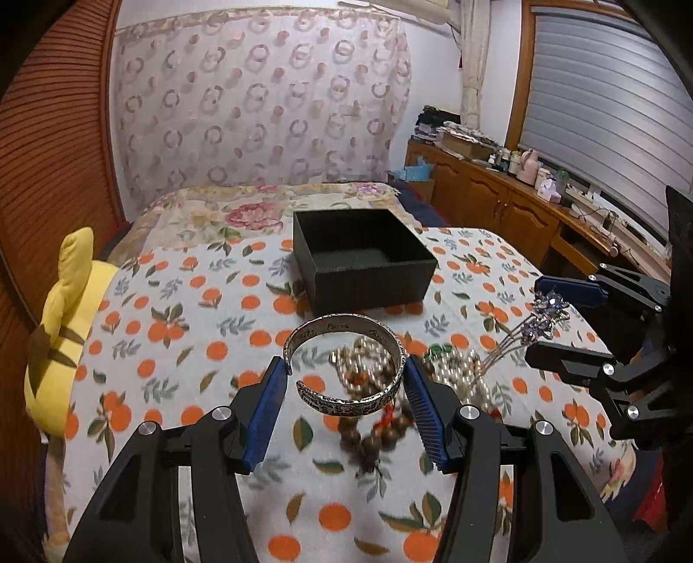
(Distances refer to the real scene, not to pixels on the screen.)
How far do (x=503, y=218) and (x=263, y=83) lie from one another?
73.44 inches

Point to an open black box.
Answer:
(364, 259)

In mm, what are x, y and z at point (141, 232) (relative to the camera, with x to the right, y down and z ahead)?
(-785, -237, 780)

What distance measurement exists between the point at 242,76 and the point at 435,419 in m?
2.148

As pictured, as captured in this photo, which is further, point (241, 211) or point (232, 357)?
point (241, 211)

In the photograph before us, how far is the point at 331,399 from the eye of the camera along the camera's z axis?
106mm

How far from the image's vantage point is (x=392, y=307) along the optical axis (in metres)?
0.286

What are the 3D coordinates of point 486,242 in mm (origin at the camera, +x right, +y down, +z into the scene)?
(267, -99, 450)

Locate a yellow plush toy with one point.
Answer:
(61, 330)

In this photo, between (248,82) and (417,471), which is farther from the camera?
(248,82)

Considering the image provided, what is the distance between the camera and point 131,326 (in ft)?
0.706

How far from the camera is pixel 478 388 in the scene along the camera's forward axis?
207mm

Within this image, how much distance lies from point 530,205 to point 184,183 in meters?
2.354

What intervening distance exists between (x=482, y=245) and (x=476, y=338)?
0.249 m

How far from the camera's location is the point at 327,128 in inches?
70.52

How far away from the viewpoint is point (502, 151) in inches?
59.28

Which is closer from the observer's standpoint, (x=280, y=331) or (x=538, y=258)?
(x=280, y=331)

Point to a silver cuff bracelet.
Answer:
(347, 359)

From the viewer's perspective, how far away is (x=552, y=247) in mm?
1076

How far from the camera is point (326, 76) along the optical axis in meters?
1.495
